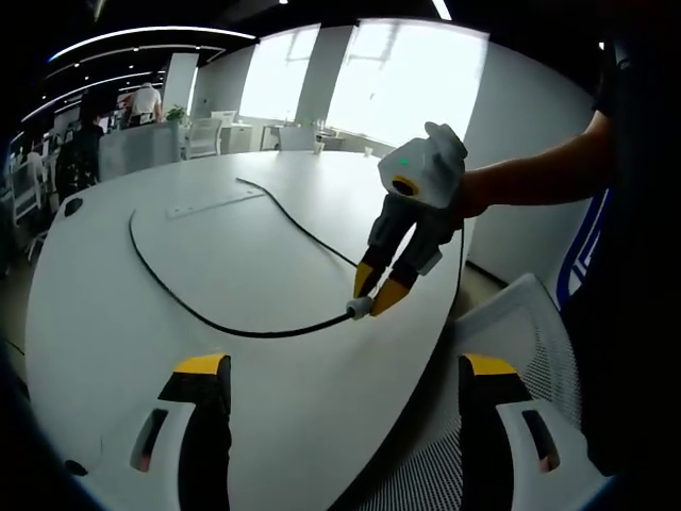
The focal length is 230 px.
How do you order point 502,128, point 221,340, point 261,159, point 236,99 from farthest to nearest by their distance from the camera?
point 236,99
point 502,128
point 261,159
point 221,340

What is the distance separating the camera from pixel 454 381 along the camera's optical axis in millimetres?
251

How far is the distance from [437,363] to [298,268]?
286 millimetres

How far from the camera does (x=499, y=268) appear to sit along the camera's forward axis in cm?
205.6

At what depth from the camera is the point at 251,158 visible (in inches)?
40.20

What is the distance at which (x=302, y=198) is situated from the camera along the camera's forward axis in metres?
0.67

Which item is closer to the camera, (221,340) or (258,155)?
(221,340)

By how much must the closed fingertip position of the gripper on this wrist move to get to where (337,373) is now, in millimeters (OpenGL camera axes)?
(-11, -79, -128)

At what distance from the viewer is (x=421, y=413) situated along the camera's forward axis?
0.22m

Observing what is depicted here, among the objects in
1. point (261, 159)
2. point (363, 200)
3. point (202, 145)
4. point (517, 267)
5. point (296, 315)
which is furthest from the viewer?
point (202, 145)

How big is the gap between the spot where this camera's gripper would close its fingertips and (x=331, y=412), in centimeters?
13.7

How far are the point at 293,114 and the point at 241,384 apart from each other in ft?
13.04

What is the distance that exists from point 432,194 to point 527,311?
8.86 inches

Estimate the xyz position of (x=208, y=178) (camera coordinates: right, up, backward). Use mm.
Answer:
(-488, 286, -667)

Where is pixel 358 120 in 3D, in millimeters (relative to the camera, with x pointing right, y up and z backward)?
(189, 1839, -2623)

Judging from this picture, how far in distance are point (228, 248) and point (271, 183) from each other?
42.4 centimetres

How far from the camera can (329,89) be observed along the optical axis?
104.00 inches

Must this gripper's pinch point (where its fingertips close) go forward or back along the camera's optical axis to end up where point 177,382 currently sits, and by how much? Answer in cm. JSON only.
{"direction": "back", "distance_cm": 5.3}

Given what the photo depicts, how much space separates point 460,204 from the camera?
8.72 inches

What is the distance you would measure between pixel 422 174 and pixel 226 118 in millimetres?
3956

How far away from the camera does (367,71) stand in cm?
223.9

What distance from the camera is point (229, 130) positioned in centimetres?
291.5

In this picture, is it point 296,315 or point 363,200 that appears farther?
point 363,200

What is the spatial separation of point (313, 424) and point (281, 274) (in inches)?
9.56

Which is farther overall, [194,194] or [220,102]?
[220,102]

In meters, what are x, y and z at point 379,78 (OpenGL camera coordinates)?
(0.456, 2.314, -2.198)

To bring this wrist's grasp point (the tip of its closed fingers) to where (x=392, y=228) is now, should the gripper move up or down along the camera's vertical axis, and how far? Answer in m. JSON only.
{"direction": "up", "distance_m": 0.091}
